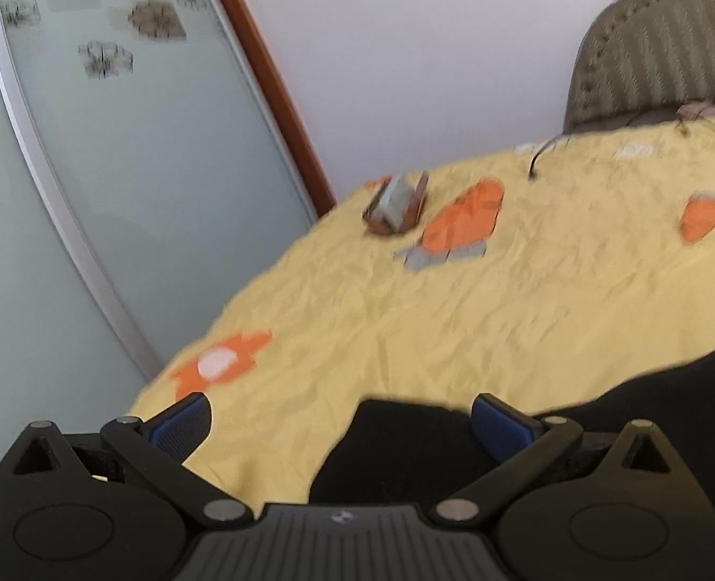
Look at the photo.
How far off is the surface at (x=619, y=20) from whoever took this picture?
64.7 cm or so.
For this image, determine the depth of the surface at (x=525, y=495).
Maybe 6.1 cm.
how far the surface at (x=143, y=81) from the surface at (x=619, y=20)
Roughly 113.4 cm.
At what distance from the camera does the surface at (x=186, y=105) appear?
Depth: 78.6 cm.
